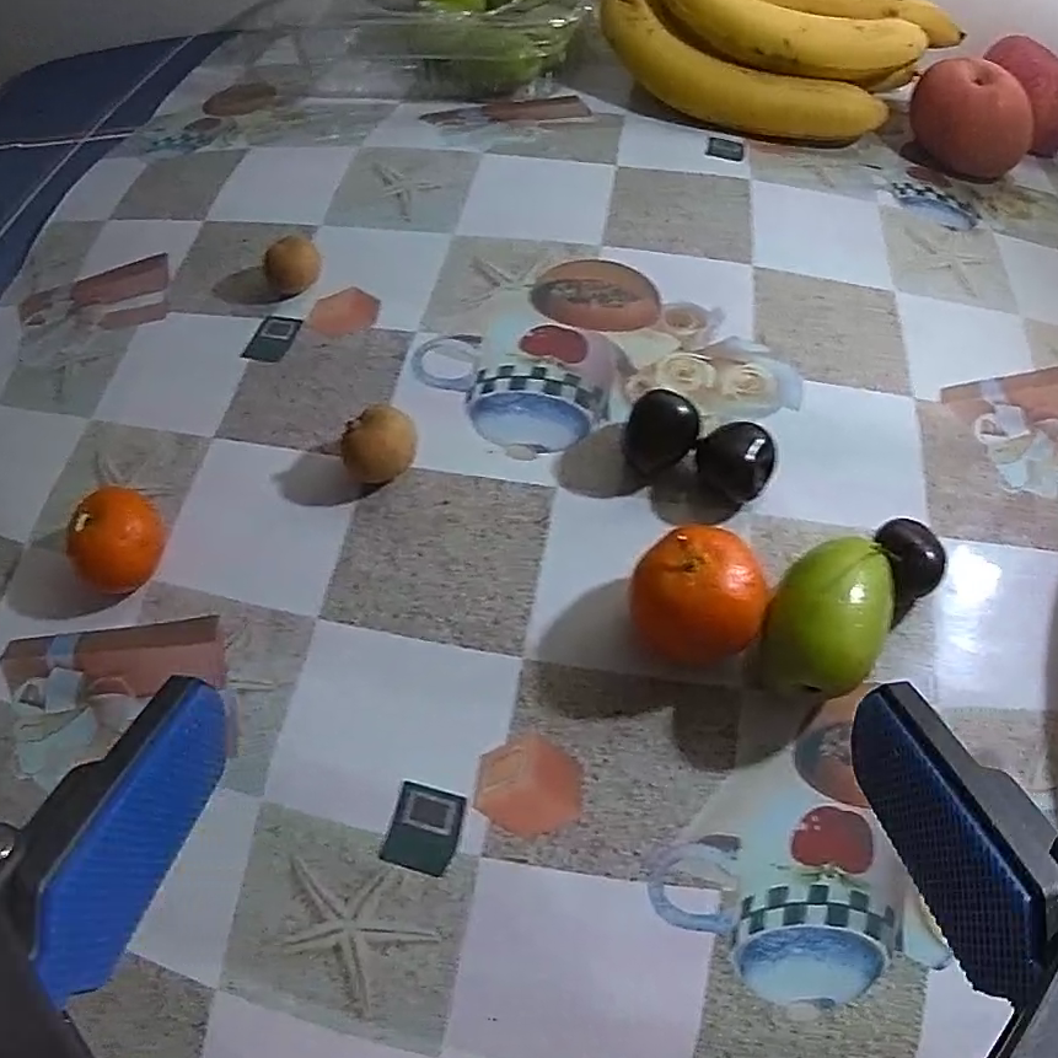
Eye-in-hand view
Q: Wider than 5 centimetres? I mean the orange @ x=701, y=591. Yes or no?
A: No
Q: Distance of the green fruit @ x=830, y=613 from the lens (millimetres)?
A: That's 192 millimetres.
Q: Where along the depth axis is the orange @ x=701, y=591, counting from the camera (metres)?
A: The orange @ x=701, y=591 sits about 0.20 metres away.
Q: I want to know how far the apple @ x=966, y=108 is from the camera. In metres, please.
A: The apple @ x=966, y=108 sits about 0.33 metres away.
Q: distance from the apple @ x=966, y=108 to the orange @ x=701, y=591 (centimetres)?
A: About 32 centimetres, straight-line.
